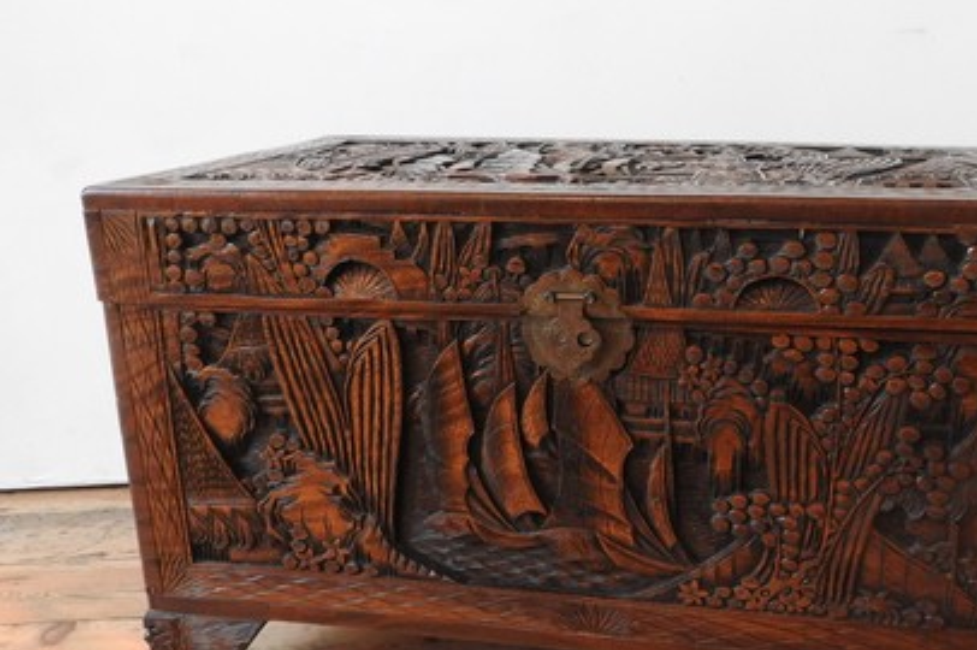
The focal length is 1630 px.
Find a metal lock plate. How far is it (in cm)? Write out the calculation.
Location: (576, 326)
Edges: (535, 282), (617, 367)
Size in the image = sqrt((617 - 535)**2 + (367 - 282)**2) = 118 px
Physical size ~ 9.9 cm
Distance = focal length * physical size / size in the image = 1630 * 9.9 / 118 = 136.8 cm
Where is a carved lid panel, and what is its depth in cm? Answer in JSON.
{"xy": [650, 167], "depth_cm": 151.0}
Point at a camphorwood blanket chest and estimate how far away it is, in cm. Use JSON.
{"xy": [641, 405], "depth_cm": 139.2}
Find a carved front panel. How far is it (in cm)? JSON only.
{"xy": [629, 465], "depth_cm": 141.1}
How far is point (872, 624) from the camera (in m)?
1.393
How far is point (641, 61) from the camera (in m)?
1.918
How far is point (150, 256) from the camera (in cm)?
142.5
